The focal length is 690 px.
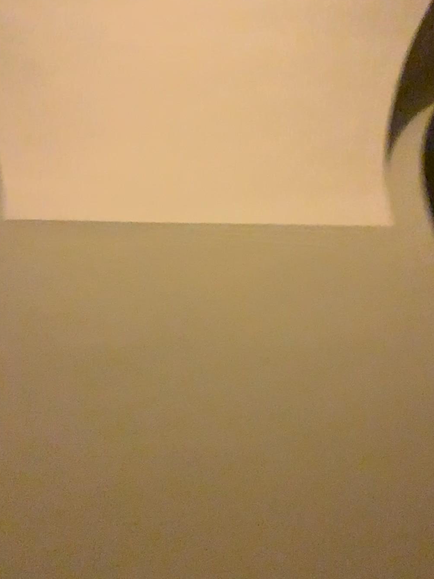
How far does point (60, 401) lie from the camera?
1.73 m

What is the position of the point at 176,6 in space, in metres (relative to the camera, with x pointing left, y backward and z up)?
(0.14, -2.37, 0.98)

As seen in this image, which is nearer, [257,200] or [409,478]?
[409,478]

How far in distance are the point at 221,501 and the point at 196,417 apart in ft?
0.74

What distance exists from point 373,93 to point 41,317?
1515 millimetres

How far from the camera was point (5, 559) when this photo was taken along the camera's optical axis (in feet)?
4.89

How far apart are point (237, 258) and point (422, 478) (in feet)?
2.73

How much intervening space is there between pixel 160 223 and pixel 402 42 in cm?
124

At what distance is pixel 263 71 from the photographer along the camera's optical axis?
96.7 inches

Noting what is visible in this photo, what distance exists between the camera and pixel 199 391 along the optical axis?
184 centimetres

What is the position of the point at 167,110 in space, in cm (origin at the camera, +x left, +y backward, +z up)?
(17, -233, 61)

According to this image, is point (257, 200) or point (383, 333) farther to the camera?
point (257, 200)

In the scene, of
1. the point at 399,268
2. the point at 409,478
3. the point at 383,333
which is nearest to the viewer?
the point at 409,478

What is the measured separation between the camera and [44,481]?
1.60m

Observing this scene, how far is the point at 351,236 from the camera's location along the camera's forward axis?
2308 mm

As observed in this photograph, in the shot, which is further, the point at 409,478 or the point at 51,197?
the point at 51,197

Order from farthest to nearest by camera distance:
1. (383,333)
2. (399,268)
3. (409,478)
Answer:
(399,268), (383,333), (409,478)

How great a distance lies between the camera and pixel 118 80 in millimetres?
2303

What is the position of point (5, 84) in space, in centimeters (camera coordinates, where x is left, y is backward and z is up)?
(67, -219, 65)

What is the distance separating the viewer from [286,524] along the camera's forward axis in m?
1.68

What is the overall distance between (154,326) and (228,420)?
13.3 inches

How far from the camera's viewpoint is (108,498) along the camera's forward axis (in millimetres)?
1617

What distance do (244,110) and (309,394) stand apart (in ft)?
3.48
